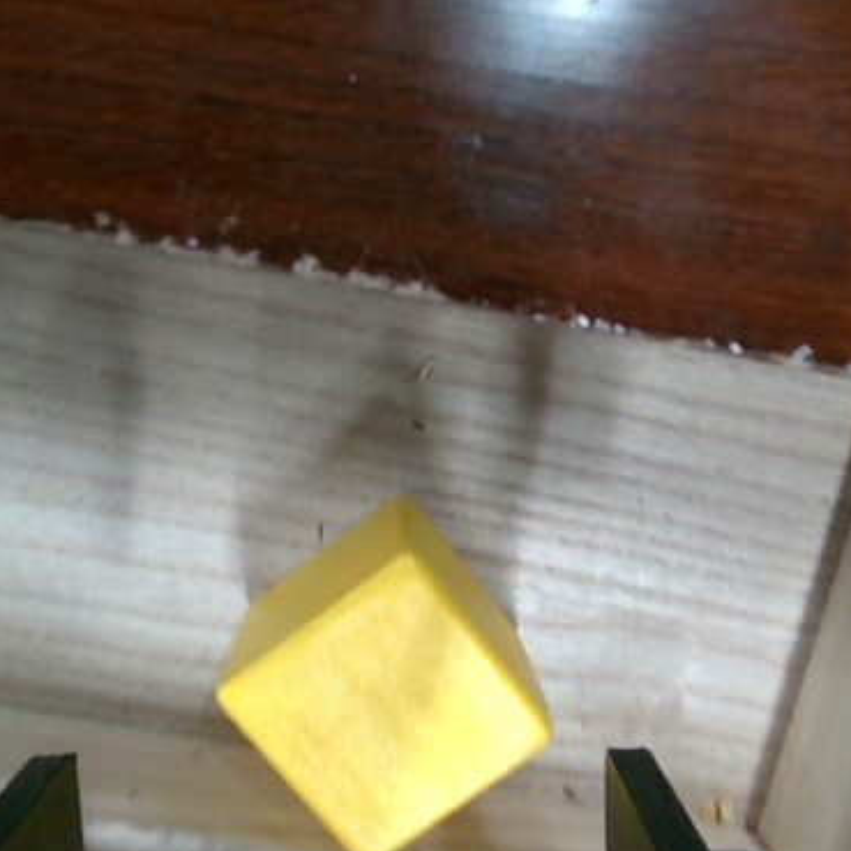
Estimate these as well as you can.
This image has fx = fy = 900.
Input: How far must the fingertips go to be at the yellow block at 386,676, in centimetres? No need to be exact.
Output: Around 2 cm to the yellow block at 386,676.
